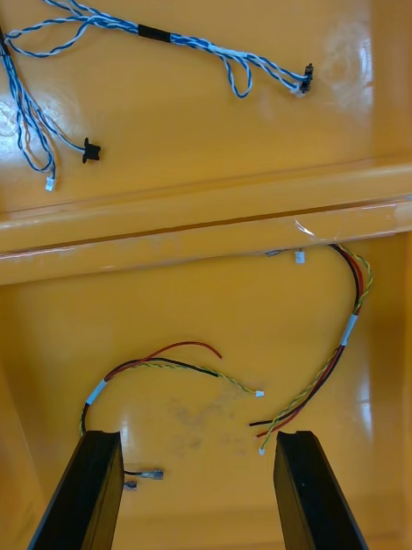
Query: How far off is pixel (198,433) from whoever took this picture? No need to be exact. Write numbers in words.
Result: twenty-seven centimetres
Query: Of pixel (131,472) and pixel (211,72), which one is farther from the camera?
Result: pixel (131,472)
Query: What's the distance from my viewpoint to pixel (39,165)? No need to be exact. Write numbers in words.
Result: twenty-two centimetres
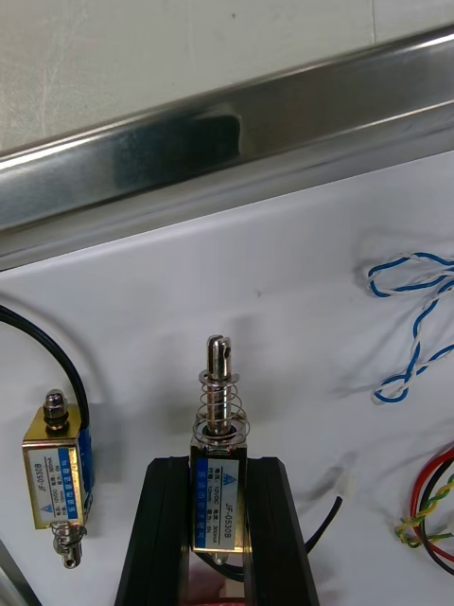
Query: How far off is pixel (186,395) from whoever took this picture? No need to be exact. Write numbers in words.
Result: eleven centimetres
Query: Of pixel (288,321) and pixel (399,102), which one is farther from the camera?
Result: pixel (288,321)
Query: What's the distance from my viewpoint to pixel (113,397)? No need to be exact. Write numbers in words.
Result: eleven centimetres
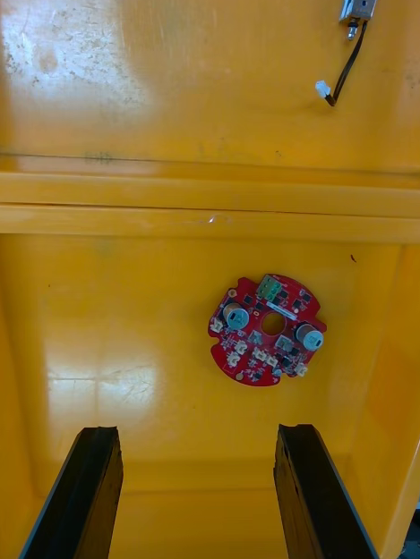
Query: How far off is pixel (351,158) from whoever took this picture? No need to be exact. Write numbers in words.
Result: twenty-four centimetres
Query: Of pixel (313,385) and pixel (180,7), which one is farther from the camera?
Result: pixel (313,385)
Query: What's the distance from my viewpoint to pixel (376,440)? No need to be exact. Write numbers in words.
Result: thirty-one centimetres
